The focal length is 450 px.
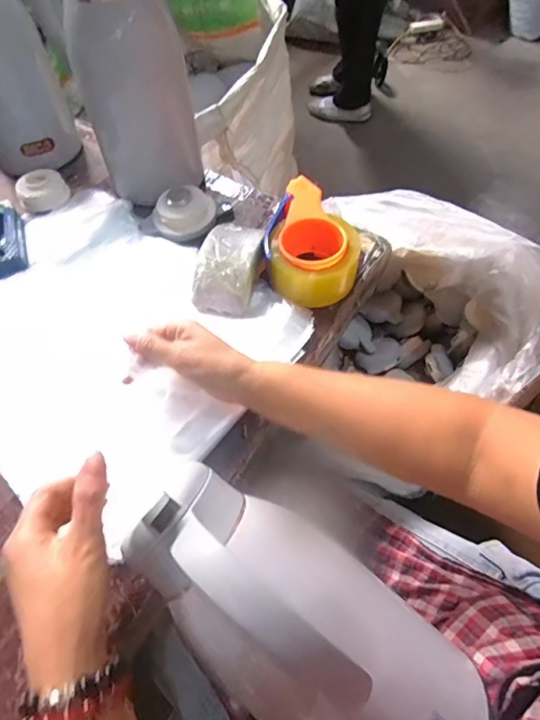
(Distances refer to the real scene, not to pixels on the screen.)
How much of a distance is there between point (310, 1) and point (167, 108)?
2.32m

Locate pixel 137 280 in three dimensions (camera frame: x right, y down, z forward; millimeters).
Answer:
(-168, -102, 565)

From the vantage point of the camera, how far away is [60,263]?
56.1 centimetres

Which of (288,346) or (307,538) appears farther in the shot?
(288,346)

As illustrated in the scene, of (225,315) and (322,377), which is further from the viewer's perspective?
(225,315)

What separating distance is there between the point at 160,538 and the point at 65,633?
7.3cm

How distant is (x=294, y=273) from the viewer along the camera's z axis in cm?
49.8

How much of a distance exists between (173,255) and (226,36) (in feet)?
2.97

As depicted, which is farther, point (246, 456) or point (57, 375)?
point (57, 375)

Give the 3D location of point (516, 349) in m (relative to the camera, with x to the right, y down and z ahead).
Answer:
(0.376, -0.017, 0.683)

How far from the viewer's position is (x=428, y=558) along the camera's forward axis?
50.8cm

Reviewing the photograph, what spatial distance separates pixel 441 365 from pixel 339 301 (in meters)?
0.37

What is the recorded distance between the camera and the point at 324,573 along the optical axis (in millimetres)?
345

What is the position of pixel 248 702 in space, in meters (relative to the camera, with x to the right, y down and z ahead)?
(-0.015, 0.239, 0.316)

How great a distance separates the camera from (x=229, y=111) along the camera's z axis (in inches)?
30.67

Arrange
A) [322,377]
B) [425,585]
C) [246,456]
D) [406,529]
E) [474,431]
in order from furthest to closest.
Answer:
[406,529] → [425,585] → [246,456] → [322,377] → [474,431]

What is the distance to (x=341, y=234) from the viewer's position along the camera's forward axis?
0.52 metres

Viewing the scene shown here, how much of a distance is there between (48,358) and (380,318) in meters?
0.60

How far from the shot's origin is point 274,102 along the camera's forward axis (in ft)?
3.01

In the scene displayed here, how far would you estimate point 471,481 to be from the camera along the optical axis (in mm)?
349

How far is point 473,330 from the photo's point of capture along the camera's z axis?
0.80 m

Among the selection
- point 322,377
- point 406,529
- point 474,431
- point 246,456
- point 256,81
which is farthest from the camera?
point 256,81

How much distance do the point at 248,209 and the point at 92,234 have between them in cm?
21.8
